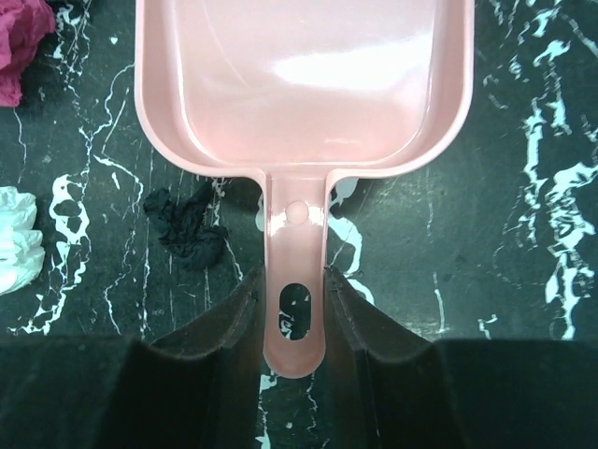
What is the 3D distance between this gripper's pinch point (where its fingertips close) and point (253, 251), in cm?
7.9

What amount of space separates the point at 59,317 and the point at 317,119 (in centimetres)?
19.9

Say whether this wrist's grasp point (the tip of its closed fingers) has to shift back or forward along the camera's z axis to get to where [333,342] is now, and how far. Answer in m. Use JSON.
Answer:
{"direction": "back", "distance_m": 0.047}

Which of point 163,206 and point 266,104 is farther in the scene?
point 163,206

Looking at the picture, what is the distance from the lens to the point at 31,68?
9.08 inches

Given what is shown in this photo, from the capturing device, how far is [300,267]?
0.481 feet

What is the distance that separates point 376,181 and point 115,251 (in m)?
0.167

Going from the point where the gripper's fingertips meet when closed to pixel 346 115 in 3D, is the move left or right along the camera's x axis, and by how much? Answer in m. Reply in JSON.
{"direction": "right", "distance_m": 0.024}

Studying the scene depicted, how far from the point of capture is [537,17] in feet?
0.726

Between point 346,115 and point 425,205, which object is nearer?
point 346,115

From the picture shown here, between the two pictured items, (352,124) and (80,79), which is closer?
(352,124)

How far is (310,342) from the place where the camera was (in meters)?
0.149

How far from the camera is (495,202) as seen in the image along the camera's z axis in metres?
0.220

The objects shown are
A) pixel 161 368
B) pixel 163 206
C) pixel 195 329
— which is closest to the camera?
pixel 161 368

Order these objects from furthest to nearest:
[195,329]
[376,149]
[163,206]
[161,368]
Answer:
1. [163,206]
2. [376,149]
3. [195,329]
4. [161,368]

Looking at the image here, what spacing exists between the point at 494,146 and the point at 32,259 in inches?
11.32

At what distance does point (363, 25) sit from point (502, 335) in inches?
7.47

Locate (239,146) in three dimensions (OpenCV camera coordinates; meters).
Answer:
(-0.029, -0.040, 0.178)

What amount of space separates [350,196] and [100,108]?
0.166m

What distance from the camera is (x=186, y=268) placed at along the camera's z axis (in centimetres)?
22.5

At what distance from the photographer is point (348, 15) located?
17.1 cm

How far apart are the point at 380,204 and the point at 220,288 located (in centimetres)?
11.0

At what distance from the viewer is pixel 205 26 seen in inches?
6.90

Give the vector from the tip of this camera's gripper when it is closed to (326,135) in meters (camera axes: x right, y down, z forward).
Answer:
(0.015, -0.064, 0.027)

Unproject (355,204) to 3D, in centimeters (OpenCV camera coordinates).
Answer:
(3.4, -1.4, 22.2)

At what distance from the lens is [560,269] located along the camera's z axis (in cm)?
21.7

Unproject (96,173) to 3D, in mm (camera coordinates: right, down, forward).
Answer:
(-127, -34, 228)
